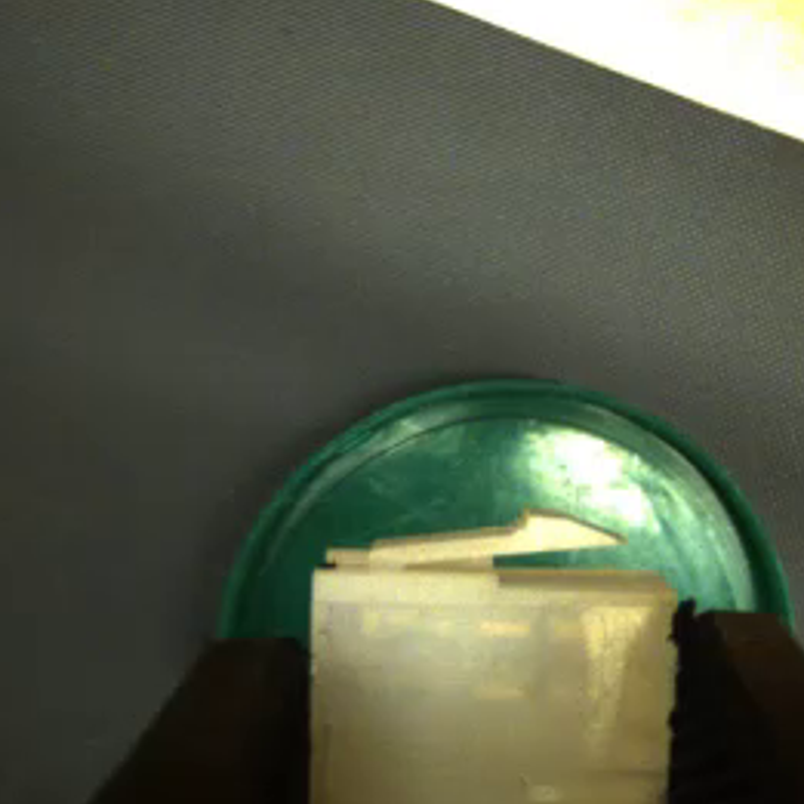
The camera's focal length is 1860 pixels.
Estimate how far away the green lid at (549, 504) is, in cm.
23.2
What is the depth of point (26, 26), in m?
0.235
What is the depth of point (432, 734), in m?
0.127
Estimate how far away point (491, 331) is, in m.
0.244
